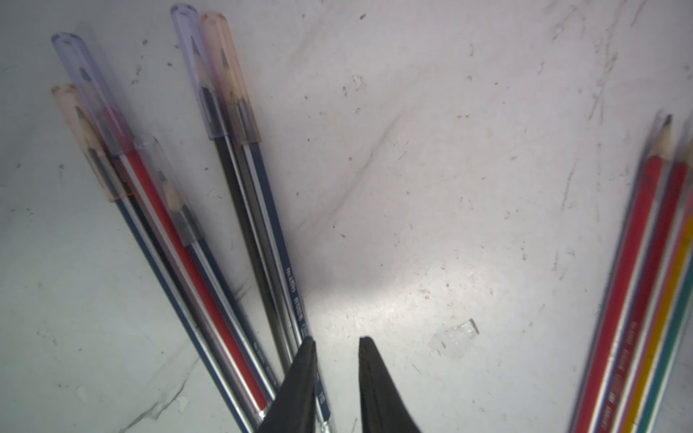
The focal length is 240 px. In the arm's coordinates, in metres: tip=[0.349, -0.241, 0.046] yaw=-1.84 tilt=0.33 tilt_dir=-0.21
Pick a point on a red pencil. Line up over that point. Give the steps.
Red pencil: at (612, 319)
Going straight down, the gripper lands at: (342, 313)
Gap right in the image ≈ 0.130 m
Gap up in the image ≈ -0.001 m
Image right, in the arm's axes = (cos(yaw), sin(yaw)) = (cos(-1.84), sin(-1.84)) = (-0.266, -0.964)
Image up, in the arm's axes = (-sin(yaw), cos(yaw)) = (0.964, -0.266)
Move = gap right × image right + gap up × image up = 0.130 × (-0.266, -0.964) + (-0.001) × (0.964, -0.266) = (-0.036, -0.125) m
Target = tip + move = (0.349, -0.241) + (-0.036, -0.125) = (0.313, -0.366) m
Length of the move = √((-0.036)² + (-0.125)²) = 0.130 m
Already lined up (within 0.02 m)? 0.130 ≥ 0.02, so no
